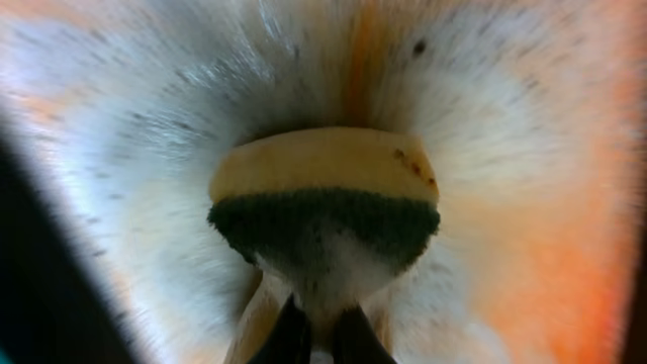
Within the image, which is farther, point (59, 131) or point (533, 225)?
point (533, 225)

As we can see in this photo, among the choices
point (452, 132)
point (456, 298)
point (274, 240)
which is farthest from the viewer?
point (456, 298)

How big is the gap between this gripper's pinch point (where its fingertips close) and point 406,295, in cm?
4.0

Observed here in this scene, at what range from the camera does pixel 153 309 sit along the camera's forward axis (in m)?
0.12

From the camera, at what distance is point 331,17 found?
0.272 feet

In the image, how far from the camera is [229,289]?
11.4cm

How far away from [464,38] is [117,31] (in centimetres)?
9.1

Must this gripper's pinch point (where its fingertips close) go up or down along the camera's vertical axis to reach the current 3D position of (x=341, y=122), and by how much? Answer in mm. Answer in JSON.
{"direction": "up", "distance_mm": 51}

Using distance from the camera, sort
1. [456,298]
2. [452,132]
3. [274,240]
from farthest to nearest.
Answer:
[456,298]
[452,132]
[274,240]

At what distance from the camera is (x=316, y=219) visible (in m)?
0.07

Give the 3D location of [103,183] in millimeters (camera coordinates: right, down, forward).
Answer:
(-65, 1, 97)

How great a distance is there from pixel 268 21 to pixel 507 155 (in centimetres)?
8.1

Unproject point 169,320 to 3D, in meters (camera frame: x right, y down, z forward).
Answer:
(-0.055, 0.050, 0.118)

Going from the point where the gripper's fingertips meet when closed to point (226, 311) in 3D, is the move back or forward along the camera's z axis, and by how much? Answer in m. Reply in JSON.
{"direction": "forward", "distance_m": 0.022}

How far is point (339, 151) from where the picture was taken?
0.08 metres

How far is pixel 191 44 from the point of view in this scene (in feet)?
0.28

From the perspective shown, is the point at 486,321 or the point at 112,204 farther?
the point at 486,321

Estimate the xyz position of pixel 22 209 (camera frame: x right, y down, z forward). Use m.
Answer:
(-0.087, 0.008, 0.094)

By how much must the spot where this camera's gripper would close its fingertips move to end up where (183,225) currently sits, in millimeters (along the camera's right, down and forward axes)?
(-43, -21, 9)

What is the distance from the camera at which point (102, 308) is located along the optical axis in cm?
11.2

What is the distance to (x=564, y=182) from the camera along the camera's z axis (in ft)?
0.35

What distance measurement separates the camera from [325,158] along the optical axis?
8.0 cm

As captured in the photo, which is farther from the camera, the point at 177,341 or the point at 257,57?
the point at 177,341

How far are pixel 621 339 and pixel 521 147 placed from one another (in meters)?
0.10

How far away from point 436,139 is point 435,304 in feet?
0.21

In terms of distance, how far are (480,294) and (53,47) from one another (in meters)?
0.15
